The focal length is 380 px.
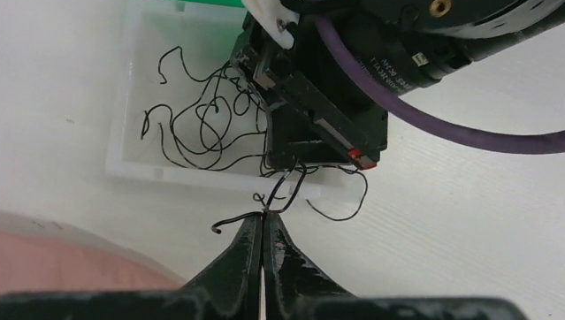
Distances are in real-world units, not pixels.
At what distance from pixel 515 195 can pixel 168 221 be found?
29.6cm

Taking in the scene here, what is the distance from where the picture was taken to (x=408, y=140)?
0.330 metres

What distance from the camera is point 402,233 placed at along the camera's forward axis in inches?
12.75

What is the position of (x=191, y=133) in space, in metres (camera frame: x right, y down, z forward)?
(-0.077, -0.022, 0.323)

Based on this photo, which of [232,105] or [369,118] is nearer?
[369,118]

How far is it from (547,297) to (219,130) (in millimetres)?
312

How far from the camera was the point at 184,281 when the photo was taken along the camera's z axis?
0.314 meters

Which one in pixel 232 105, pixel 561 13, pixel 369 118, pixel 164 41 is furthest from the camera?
pixel 232 105

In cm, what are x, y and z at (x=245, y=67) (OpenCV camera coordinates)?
(-1.9, -4.7, 19.7)

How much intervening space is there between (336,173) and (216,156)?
0.336 feet

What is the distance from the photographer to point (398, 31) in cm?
15.9

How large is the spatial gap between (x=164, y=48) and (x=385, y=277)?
0.883 feet

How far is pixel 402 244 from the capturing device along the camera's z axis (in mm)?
323

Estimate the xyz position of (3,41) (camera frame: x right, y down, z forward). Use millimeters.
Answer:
(-243, -104, 324)

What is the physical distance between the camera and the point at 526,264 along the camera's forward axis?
326mm

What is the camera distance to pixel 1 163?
31.6cm

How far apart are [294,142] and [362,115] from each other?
6.0 cm

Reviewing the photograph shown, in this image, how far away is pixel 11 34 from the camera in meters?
0.325

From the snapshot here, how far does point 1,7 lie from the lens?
1.071 feet

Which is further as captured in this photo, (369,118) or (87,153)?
(87,153)

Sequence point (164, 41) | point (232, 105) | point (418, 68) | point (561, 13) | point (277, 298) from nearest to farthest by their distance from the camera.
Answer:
point (277, 298) < point (561, 13) < point (418, 68) < point (164, 41) < point (232, 105)

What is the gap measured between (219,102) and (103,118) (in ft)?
0.332

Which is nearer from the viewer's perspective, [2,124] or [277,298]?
[277,298]
